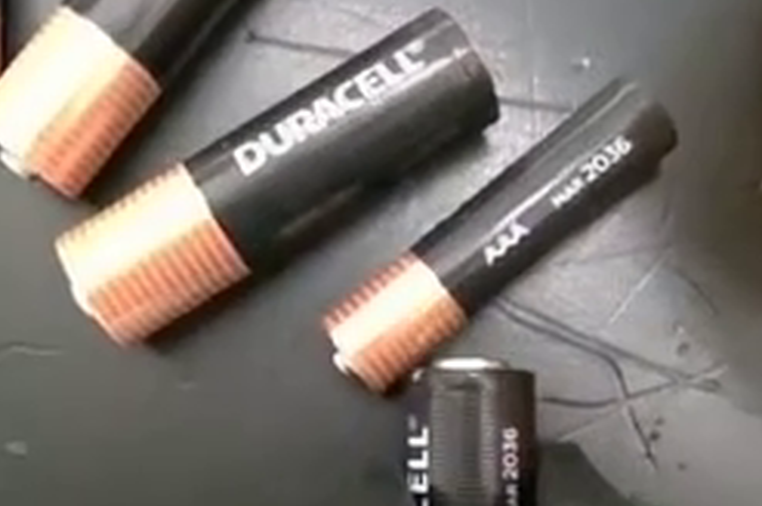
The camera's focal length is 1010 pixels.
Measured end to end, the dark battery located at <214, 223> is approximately 5.1 centimetres.
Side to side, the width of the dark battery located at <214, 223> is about 1.4 centimetres.
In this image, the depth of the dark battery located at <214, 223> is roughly 10.6 centimetres.
